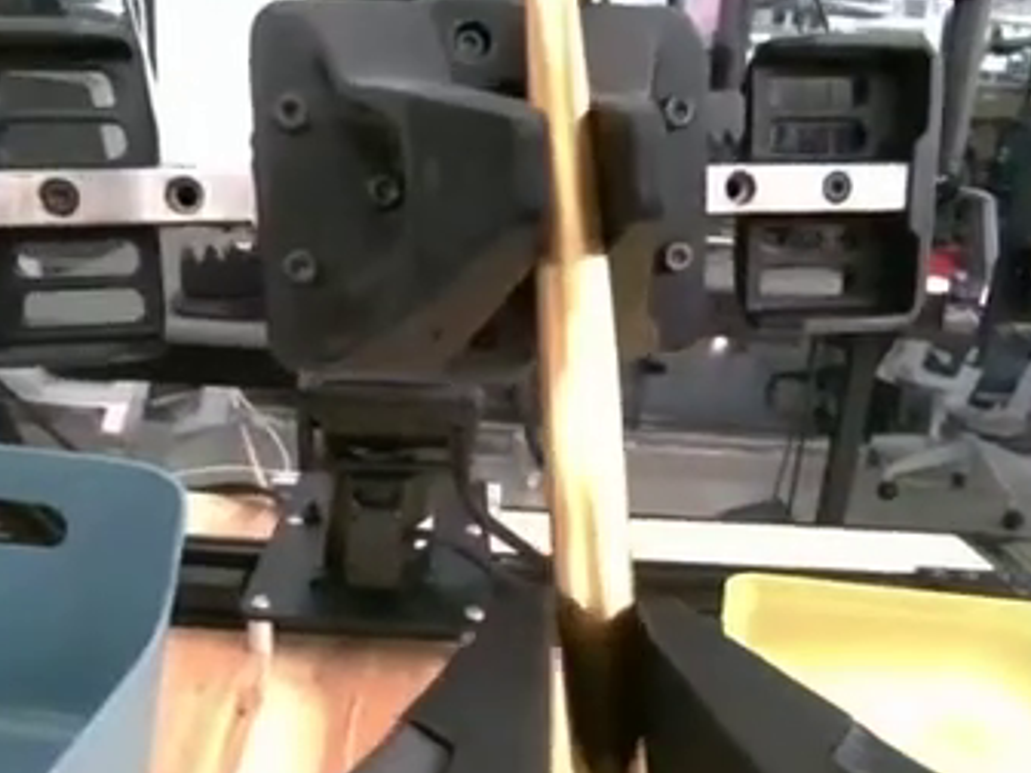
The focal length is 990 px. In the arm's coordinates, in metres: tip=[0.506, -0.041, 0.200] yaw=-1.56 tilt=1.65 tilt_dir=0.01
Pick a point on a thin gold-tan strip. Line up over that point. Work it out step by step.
Thin gold-tan strip: pixel (563, 311)
Going straight down, the gripper lands at: (614, 630)
Offset right in the image ≈ -0.010 m
Offset up in the image ≈ 0.014 m
Image right, in the arm's axes = (cos(yaw), sin(yaw)) = (cos(-1.56), sin(-1.56)) = (0.011, -1.000)
Image up, in the arm's axes = (-sin(yaw), cos(yaw)) = (1.000, 0.011)
Move = offset right * image right + offset up * image up = -0.010 * (0.011, -1.000) + 0.014 * (1.000, 0.011) = (0.014, 0.010) m
Goal = tip + move = (0.506, -0.041) + (0.014, 0.010) = (0.520, -0.031) m
Distance to move = sqrt(0.014^2 + 0.010^2) = 0.017 m
Already lined up (within 0.02 m)? 0.017 < 0.02, so yes
